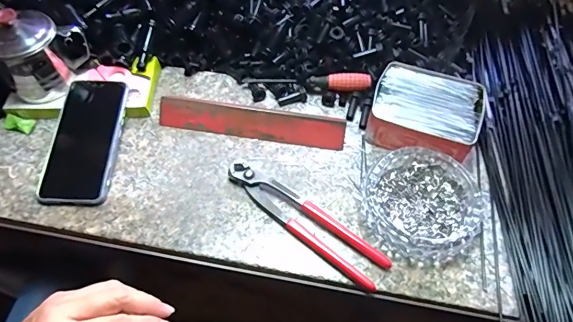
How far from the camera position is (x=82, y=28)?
0.503 m

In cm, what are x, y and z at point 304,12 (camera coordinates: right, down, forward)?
(2.4, -20.0, 53.4)

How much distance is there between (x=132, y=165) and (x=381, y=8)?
38.2 cm

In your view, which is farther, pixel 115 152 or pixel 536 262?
pixel 115 152

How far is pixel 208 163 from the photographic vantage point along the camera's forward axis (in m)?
0.475

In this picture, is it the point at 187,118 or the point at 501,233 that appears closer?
the point at 501,233

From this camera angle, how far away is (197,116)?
1.636ft

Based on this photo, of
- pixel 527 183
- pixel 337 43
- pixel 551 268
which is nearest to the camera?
pixel 551 268

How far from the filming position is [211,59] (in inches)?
22.16

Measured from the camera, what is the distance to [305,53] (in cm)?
51.8

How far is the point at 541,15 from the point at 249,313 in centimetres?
84.8

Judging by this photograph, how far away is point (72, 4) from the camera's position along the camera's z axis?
51.6cm

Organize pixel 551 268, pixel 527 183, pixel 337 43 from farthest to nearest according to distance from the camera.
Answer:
pixel 337 43
pixel 527 183
pixel 551 268

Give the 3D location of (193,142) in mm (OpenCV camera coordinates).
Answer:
(-115, -23, 492)

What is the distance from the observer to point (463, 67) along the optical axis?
538 mm

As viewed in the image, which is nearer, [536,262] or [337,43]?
[536,262]

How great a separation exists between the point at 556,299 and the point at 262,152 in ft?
1.106

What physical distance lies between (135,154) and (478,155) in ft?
1.363

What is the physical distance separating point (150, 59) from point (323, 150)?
0.883 ft

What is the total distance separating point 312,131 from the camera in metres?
0.480

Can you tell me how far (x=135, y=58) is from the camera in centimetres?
53.4

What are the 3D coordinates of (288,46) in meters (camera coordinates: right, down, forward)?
(0.003, -0.157, 0.541)
